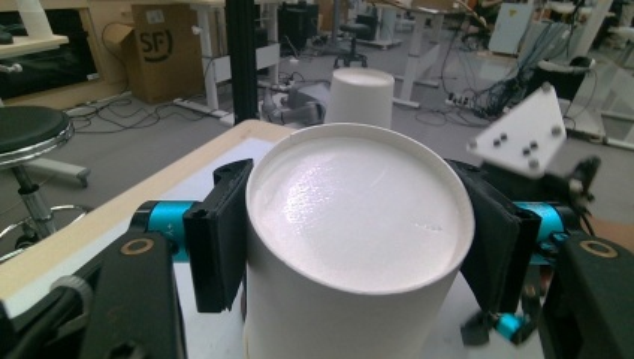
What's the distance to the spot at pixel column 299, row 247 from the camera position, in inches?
Close to 2.9 inches.
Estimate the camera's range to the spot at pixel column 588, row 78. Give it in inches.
The depth is 99.9 inches.
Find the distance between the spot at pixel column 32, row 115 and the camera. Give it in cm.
I'd estimate 91.8 centimeters.
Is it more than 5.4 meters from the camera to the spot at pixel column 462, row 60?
no
